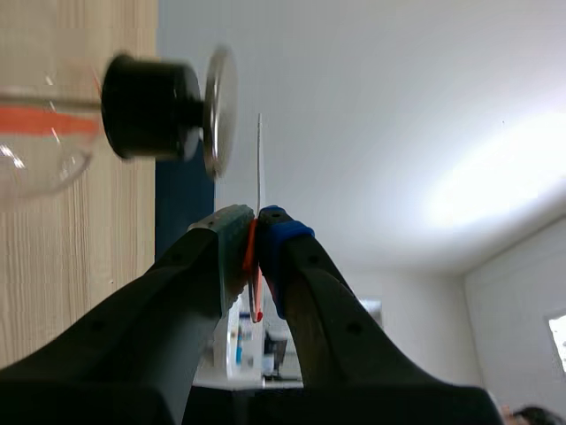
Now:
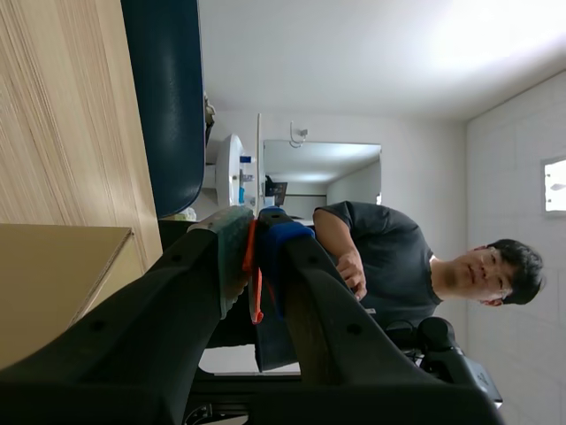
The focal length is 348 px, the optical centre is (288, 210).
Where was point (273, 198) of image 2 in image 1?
[272, 356]
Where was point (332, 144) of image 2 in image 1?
hidden
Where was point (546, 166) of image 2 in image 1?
[551, 322]
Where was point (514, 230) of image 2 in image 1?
[538, 396]
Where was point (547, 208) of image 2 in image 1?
[564, 369]
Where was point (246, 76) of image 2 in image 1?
hidden
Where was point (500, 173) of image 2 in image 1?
[507, 328]
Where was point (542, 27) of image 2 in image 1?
[508, 197]
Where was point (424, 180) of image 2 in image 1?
[429, 337]
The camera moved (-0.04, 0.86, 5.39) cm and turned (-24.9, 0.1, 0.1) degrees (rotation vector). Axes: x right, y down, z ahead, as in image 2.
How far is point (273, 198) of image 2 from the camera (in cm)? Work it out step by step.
In image 1: (272, 356)
Lens distortion: small
With the camera's turn undone = (272, 356) rotated by (24.9, -0.1, -0.1) degrees = (273, 197)
Parallax in y = 197 - 198 = -1 px, too small to triangulate
Depth ≈ 284.1 cm
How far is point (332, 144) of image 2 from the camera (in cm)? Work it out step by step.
In image 1: hidden, so can't triangulate
Depth ≈ 275.7 cm
